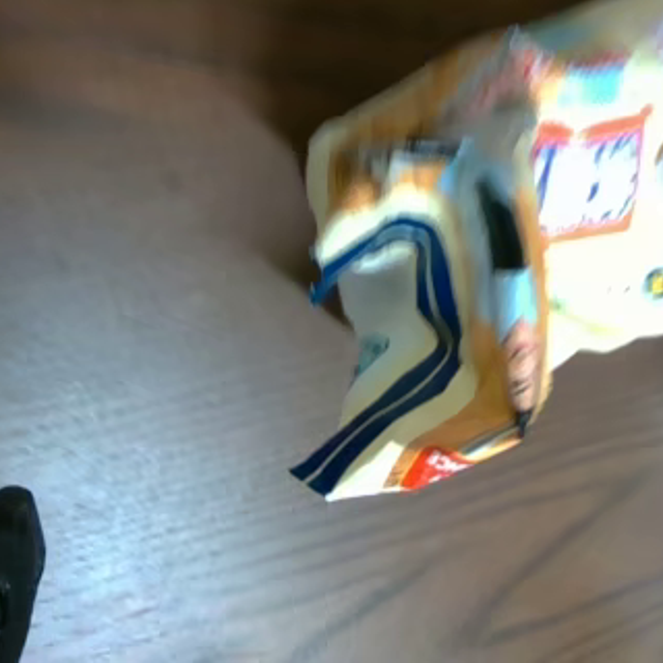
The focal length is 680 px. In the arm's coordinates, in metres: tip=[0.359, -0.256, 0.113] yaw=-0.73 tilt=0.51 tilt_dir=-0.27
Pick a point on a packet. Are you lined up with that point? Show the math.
Packet: at (463, 270)
Going straight down, the gripper lands at: (181, 321)
Offset right in the picture ≈ 0.052 m
Offset up in the picture ≈ 0.023 m
Picture right, in the arm's axes = (cos(yaw), sin(yaw)) = (cos(-0.73), sin(-0.73)) = (0.745, -0.667)
Picture up, in the arm's axes = (-sin(yaw), cos(yaw)) = (0.667, 0.745)
Move = offset right × picture right + offset up × picture up = 0.052 × (0.745, -0.667) + 0.023 × (0.667, 0.745) = (0.054, -0.018) m
Target = tip + move = (0.359, -0.256) + (0.054, -0.018) = (0.413, -0.274) m
Length of the move = √(0.054² + (-0.018)²) = 0.057 m
Lined up (within 0.02 m)? 0.057 ≥ 0.02, so no
